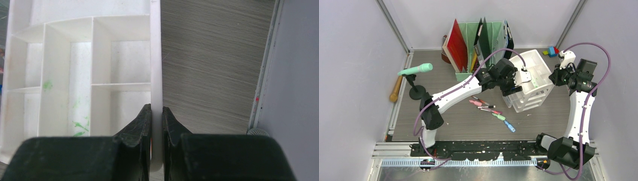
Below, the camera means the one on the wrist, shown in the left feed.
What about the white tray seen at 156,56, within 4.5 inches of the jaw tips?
Yes

